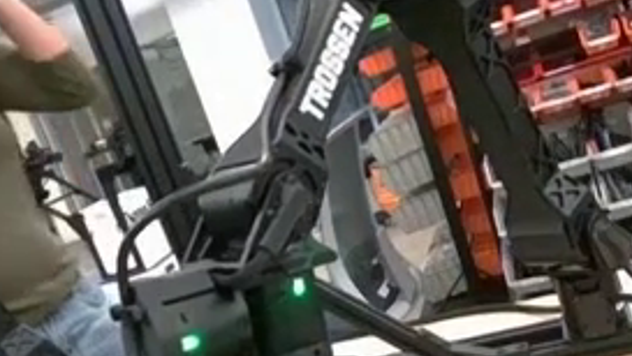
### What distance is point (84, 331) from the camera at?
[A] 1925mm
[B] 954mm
B

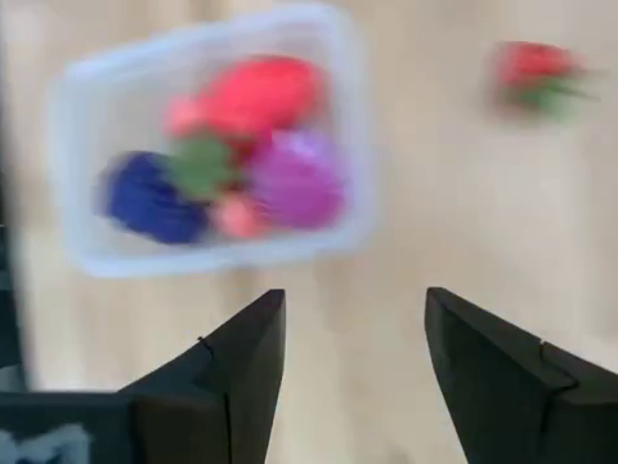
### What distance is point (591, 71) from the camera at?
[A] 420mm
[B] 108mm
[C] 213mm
C

